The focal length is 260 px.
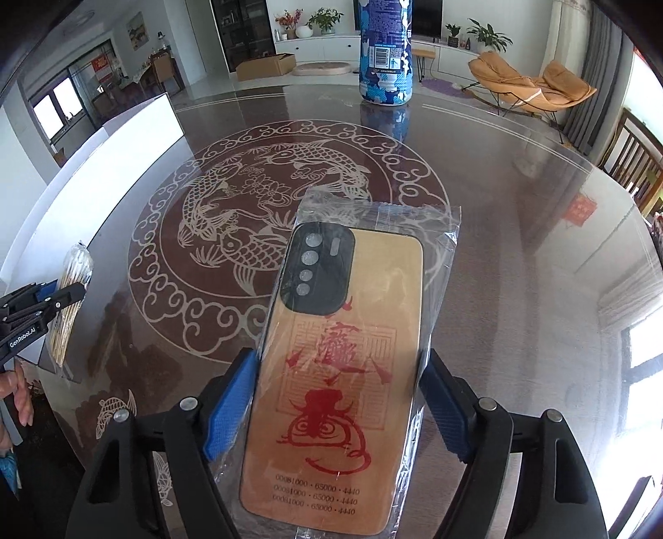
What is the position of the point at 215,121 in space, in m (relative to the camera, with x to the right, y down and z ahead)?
(-0.227, -0.309, 0.371)

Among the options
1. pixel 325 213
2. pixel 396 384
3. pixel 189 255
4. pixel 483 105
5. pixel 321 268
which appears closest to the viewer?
pixel 396 384

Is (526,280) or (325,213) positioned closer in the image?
(325,213)

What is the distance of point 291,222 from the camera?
0.218 m

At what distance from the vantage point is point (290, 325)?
0.379 feet

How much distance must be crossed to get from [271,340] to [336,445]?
0.055 metres

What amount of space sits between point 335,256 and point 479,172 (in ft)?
0.761

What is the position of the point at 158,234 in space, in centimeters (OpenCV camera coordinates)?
(-19.9, -5.7, 23.3)

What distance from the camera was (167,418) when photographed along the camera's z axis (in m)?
0.061

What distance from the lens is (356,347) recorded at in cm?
10.9

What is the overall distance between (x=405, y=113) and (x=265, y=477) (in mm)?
439

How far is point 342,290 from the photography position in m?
0.121

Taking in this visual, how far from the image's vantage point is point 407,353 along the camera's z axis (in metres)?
0.109

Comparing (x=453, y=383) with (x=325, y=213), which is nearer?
(x=453, y=383)

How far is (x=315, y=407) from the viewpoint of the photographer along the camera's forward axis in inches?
3.90

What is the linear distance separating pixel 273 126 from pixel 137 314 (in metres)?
0.311

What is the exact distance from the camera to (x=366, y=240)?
133 mm

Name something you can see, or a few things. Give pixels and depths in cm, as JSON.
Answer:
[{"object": "bagged orange phone case", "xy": [331, 373], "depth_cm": 10.5}]
